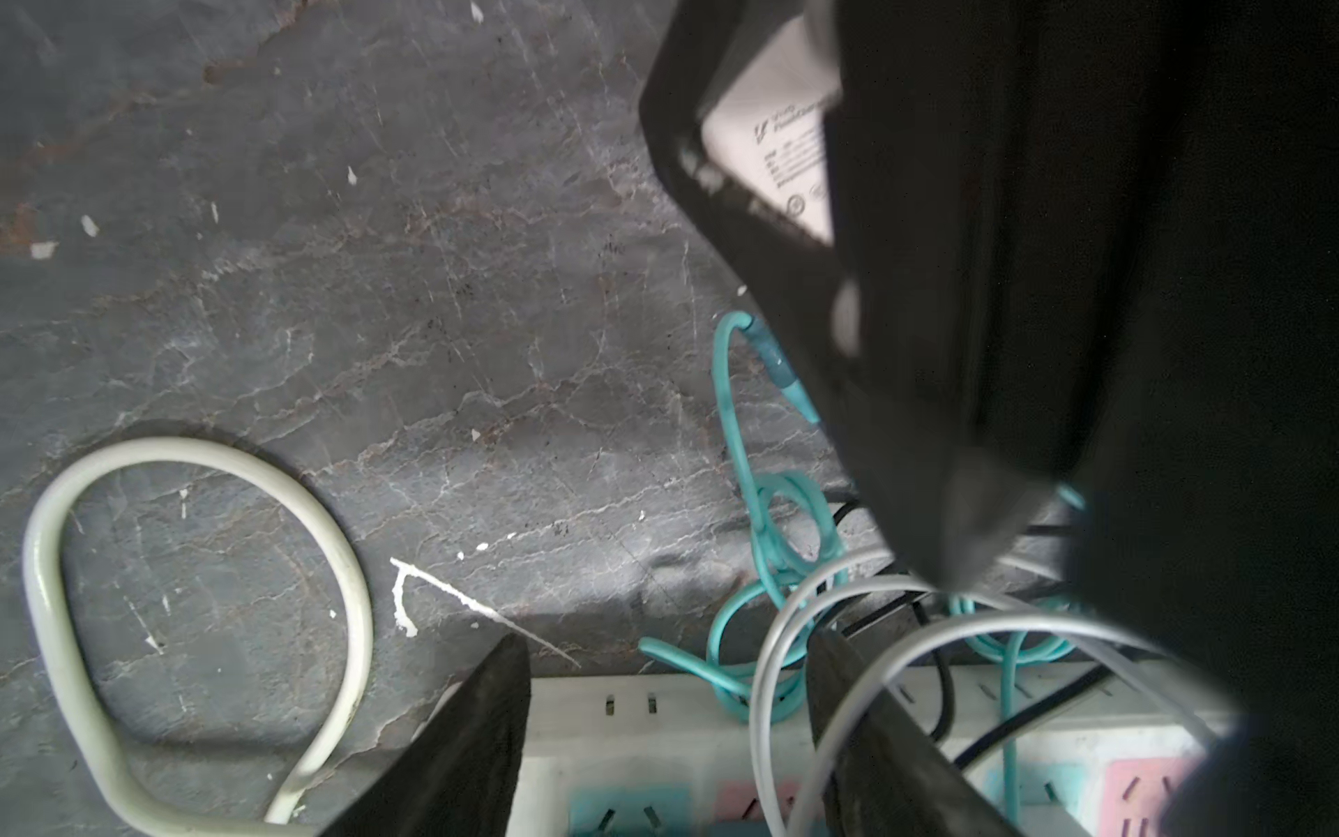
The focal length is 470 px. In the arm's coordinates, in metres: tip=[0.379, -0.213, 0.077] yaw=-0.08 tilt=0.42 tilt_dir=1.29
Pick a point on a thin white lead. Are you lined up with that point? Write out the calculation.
Thin white lead: pixel (755, 689)
Spot straight below the gripper: (648, 548)
Error right in the image ≈ 0.030 m
Error up in the image ≈ -0.031 m
Image right, in the arm's axes = (cos(yaw), sin(yaw)) = (cos(-0.08), sin(-0.08)) = (0.997, -0.080)
Image up, in the arm's axes = (-sin(yaw), cos(yaw)) = (0.080, 0.997)
Move = error right · image right + error up · image up = 0.030 · (0.997, -0.080) + (-0.031) · (0.080, 0.997) = (0.027, -0.033) m
Target = tip + move = (0.379, -0.213) + (0.027, -0.033) = (0.406, -0.246) m
Distance to move = √(0.027² + (-0.033)²) = 0.043 m
Lined up (within 0.02 m)? 0.043 ≥ 0.02, so no
